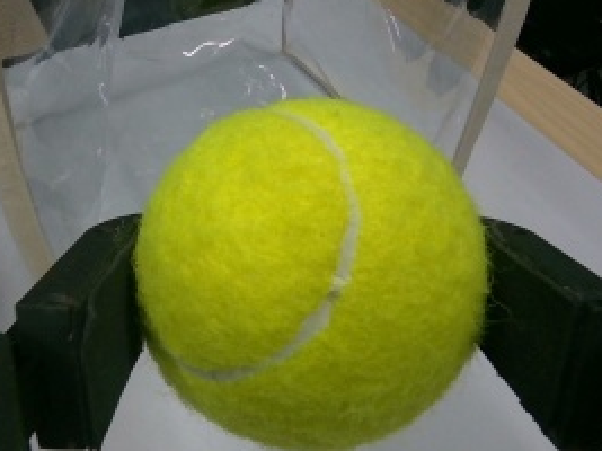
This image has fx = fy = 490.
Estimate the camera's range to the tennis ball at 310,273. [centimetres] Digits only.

6.6

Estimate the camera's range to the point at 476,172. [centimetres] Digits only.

35.3

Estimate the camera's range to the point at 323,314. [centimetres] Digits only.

6.6

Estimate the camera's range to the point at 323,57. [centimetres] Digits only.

41.8

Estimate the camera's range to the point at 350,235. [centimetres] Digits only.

6.7

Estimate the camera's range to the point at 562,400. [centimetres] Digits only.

7.4

